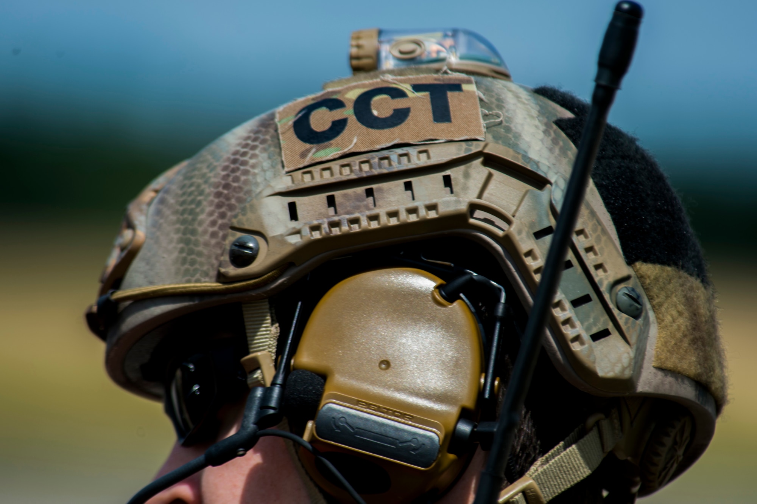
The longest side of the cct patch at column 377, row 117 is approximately 0.09 metres.
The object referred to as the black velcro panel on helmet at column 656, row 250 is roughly 0.16 metres long.
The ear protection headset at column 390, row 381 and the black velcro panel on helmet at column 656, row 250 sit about 0.14 metres from each other.
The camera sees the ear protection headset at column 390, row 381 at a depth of 0.47 metres.
